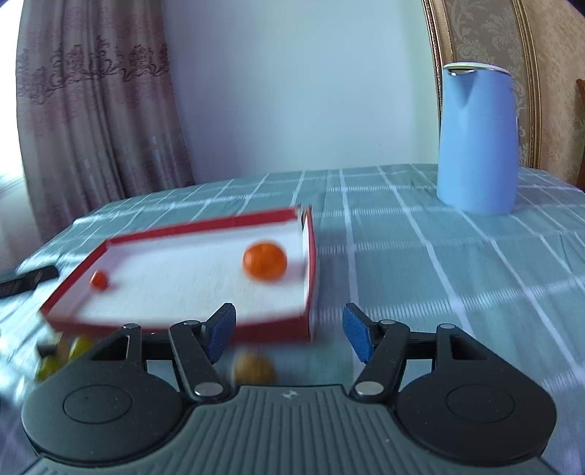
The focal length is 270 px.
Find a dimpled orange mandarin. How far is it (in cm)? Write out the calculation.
Position in the image: (265, 259)
Edge pixels: (242, 261), (287, 261)
Span in pixels = 287 - 242 = 45 px
Physical span ≈ 4.4 cm
Depth = focal length × physical span / span in pixels = 270 × 4.4 / 45 = 26.4 cm
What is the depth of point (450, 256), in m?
0.266
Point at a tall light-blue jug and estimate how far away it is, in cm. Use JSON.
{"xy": [478, 144], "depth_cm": 31.0}
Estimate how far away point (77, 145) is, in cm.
77.8
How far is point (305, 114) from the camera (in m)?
1.062
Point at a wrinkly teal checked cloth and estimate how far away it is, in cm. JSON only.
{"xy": [419, 262], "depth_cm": 26.7}
